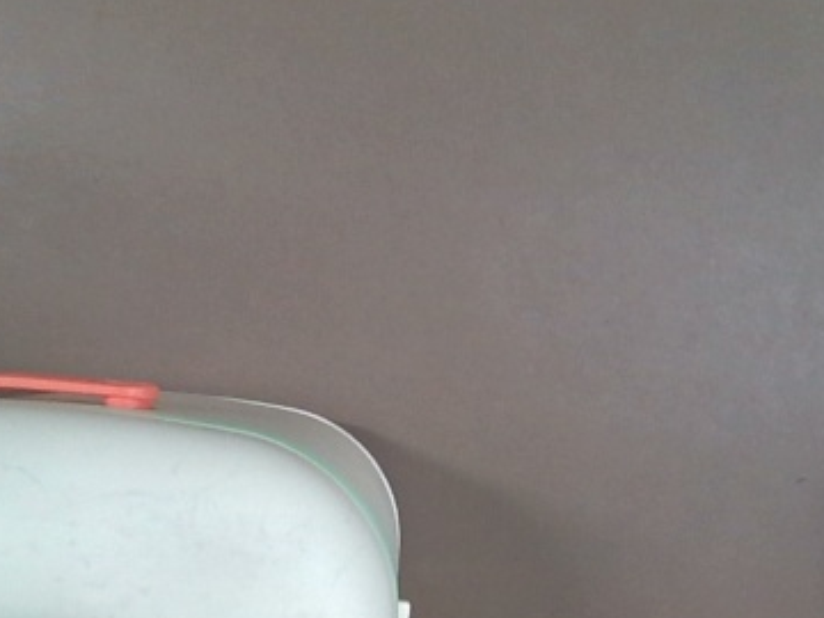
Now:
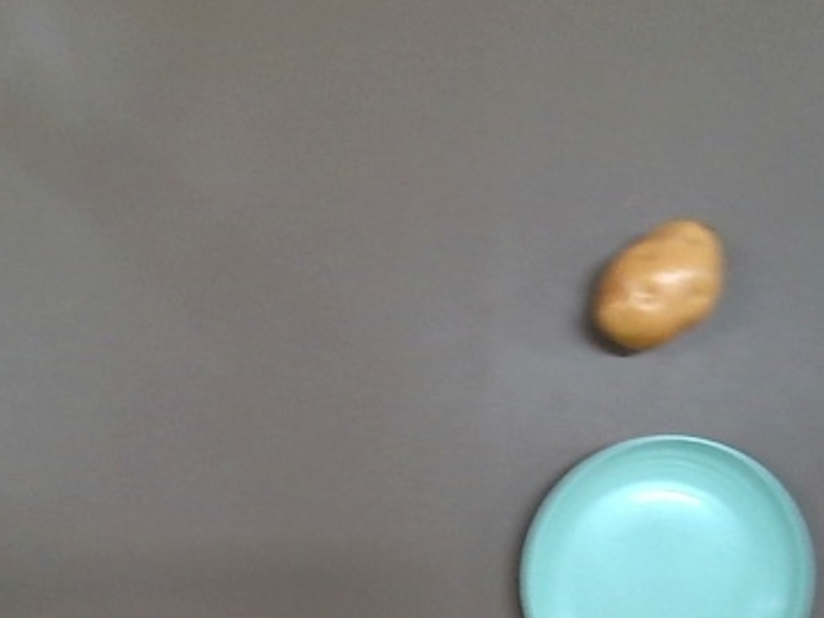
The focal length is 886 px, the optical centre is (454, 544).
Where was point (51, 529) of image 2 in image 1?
[257, 237]
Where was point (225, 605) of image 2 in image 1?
[484, 417]
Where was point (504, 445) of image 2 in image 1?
out of view
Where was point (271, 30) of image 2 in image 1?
out of view
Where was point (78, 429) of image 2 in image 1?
[339, 90]
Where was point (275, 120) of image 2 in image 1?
out of view
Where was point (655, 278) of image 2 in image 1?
out of view
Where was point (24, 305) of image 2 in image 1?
out of view
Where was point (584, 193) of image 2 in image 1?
out of view
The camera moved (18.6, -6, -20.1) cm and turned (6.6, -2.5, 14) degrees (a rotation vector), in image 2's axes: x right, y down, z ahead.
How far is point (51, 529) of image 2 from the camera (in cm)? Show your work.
Same point in image 1: (257, 237)
Lens distortion: small
Corrected for the turn = (257, 237) rotated by (-6.6, 2.5, -14) degrees = (249, 398)
Shift in x = 249 - 51 = 198 px
Pixels from centre = 249 - 454 = -205 px
Depth = (focal length * move right - pixels from centre * move ahead) / shift = (886 * 18.6 - (-205) * (-20.1)) / 198 = (16479.6 - 4120.5) / 198 = 12359.1 / 198 = 62.4 cm
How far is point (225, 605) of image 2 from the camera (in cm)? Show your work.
Same point in image 1: (484, 417)
Lens distortion: small
Corrected for the turn = (484, 417) rotated by (-6.6, 2.5, -14) degrees = (503, 511)
Shift in x = 503 - 225 = 278 px
Pixels from centre = 503 - 454 = 49 px
Depth = (focal length * move right - pixels from centre * move ahead) / shift = (886 * 18.6 - 49 * (-20.1)) / 278 = (16479.6 - (-984.9)) / 278 = 17464.5 / 278 = 62.8 cm
